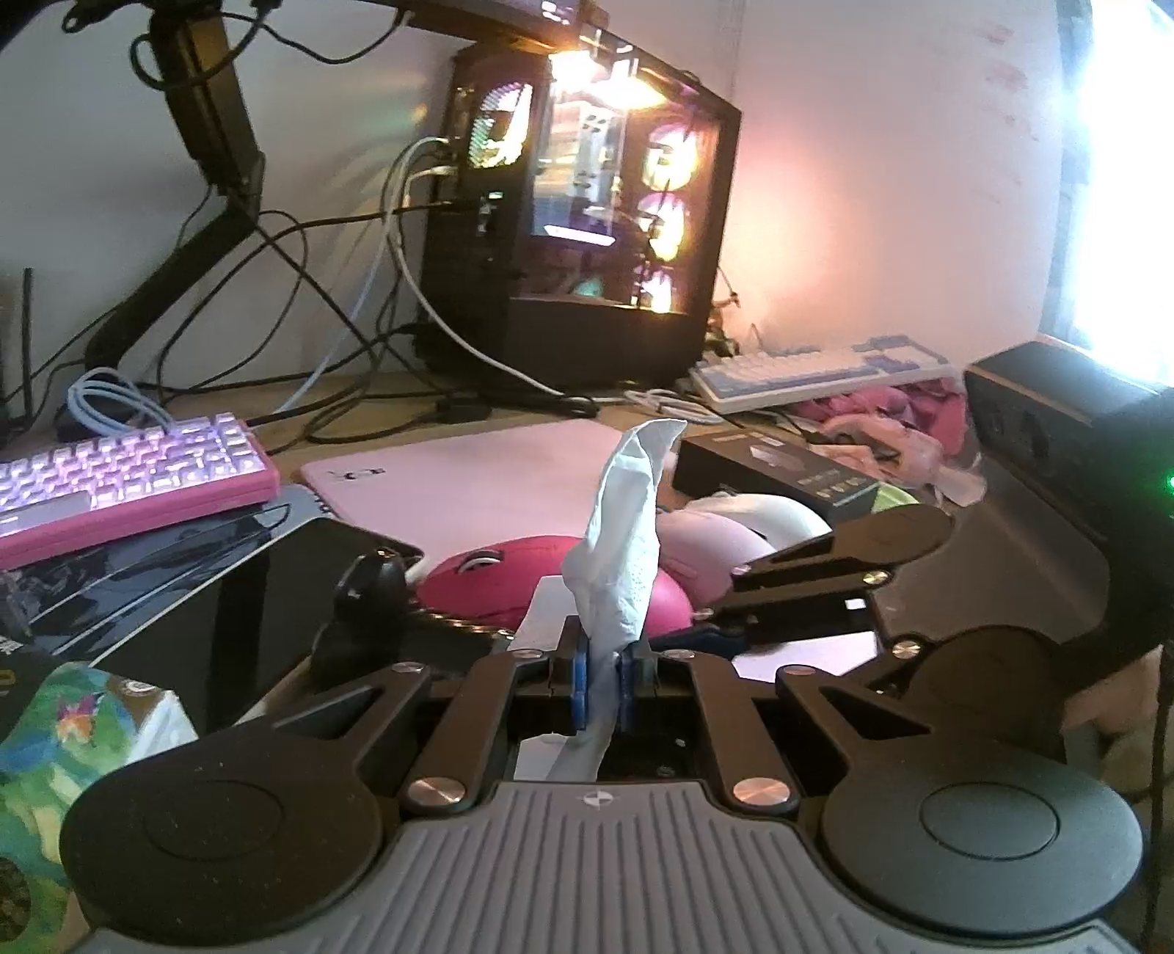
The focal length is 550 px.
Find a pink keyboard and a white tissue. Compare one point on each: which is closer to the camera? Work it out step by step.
Pink keyboard: pixel (213, 459), depth ≈ 26.6 cm
White tissue: pixel (609, 571), depth ≈ 12.5 cm
Compare the depths: 12.5 < 26.6
Closer to the camera: white tissue
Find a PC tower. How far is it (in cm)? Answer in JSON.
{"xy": [572, 263], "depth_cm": 58.0}
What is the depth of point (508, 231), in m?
0.494
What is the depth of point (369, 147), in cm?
49.4
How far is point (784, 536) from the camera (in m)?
0.286
